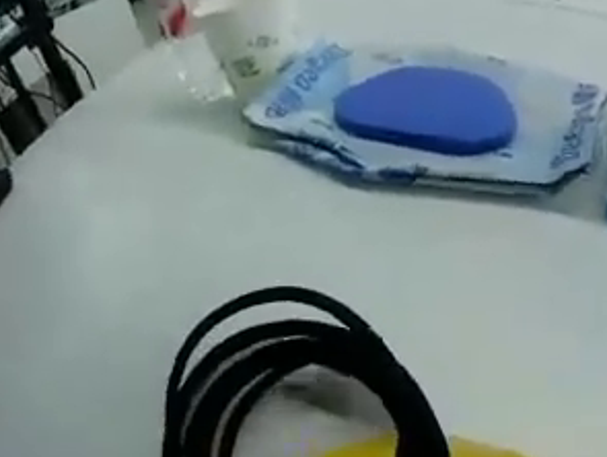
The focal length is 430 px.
The distance separating the surface at [241, 157] and the surface at [313, 176] is roughly 6.1 centimetres.
In camera coordinates, the surface at [313, 176] has a depth of 24.3 centimetres.
The depth of the surface at [558, 414] is 11.7 centimetres.
Seen from the camera, the surface at [367, 114] lies at a depth of 25.0 centimetres.
The nearer to the camera, of the surface at [387, 268] and the surface at [352, 101], is the surface at [387, 268].
Of the surface at [241, 157] and the surface at [486, 274], the one with the larger depth is the surface at [241, 157].
Going straight from the surface at [367, 114] to the surface at [387, 268] covers 10.8 centimetres.
A straight line from the surface at [486, 274] to the surface at [558, 414] would be 6.6 centimetres long.
